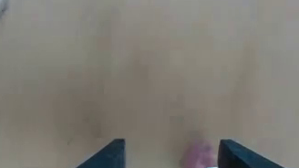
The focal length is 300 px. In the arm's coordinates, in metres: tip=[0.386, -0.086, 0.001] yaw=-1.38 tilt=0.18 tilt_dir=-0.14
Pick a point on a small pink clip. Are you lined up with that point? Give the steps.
Small pink clip: pixel (196, 161)
Spot straight below the gripper: (166, 143)
Error right in the picture ≈ 0.013 m
Error up in the picture ≈ -0.009 m
Picture right, in the arm's axes = (cos(yaw), sin(yaw)) = (cos(-1.38), sin(-1.38)) = (0.190, -0.982)
Picture up, in the arm's axes = (-sin(yaw), cos(yaw)) = (0.982, 0.190)
Move = error right * picture right + error up * picture up = 0.013 * (0.190, -0.982) + (-0.009) * (0.982, 0.190) = (-0.006, -0.014) m
Goal = tip + move = (0.386, -0.086) + (-0.006, -0.014) = (0.380, -0.100) m
Length of the move = sqrt((-0.006)^2 + (-0.014)^2) = 0.015 m
Lined up (within 0.02 m)? 0.015 < 0.02, so yes
